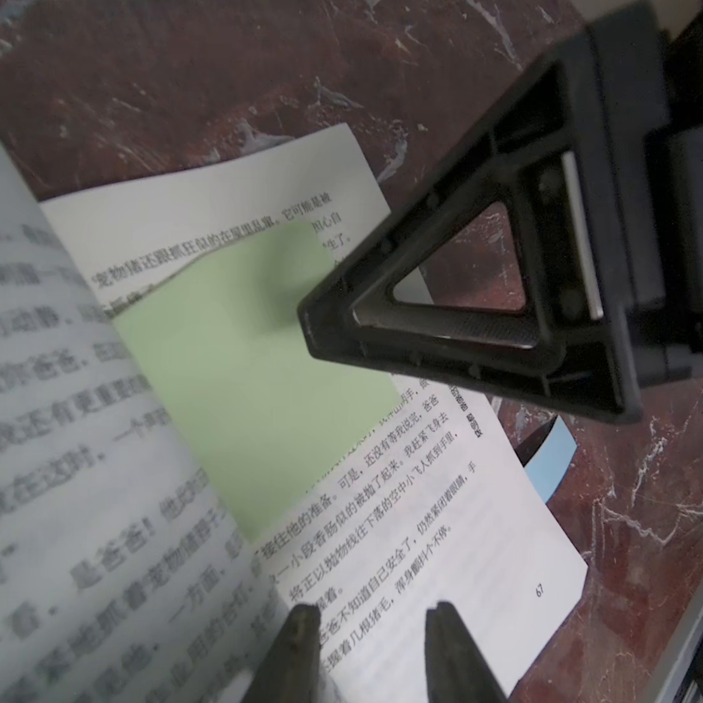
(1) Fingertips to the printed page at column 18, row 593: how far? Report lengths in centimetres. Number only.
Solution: 6.5
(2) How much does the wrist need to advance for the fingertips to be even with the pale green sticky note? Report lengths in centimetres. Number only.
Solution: 5.5
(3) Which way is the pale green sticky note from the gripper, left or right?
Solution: left
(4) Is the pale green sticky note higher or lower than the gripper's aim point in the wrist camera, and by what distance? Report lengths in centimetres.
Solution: up: 1.8
